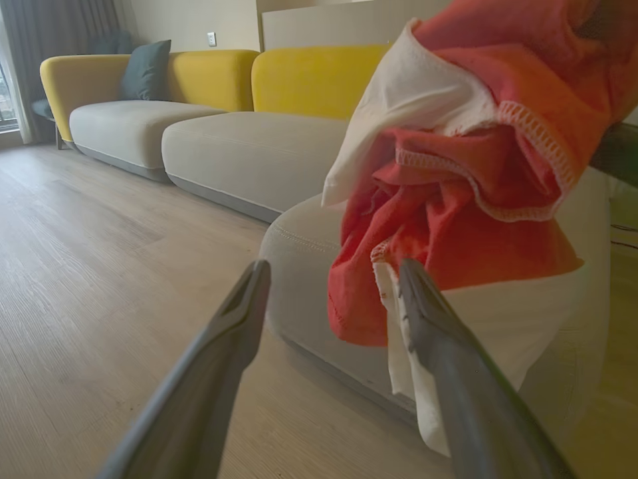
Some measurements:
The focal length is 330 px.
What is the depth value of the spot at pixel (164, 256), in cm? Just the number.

114.7

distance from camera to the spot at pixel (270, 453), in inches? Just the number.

22.8

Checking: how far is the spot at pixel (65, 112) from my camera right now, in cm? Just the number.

222.7

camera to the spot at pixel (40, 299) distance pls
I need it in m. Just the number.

0.964

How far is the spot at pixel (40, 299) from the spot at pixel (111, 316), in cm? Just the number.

25.9

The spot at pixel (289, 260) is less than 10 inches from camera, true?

No

